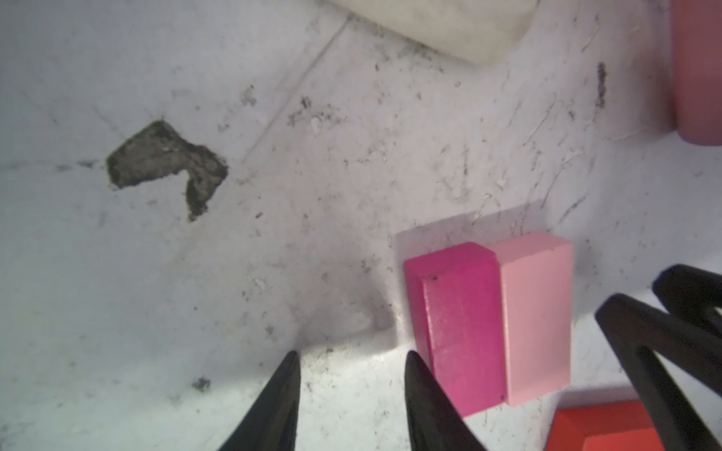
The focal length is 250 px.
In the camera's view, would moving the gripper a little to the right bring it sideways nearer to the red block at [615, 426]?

Yes.

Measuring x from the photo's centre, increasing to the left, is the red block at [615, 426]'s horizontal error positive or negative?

Negative.

